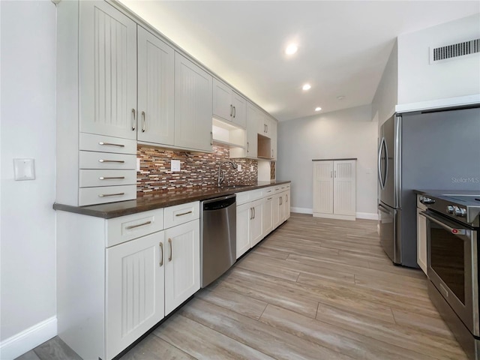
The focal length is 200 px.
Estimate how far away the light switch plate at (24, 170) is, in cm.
122.0
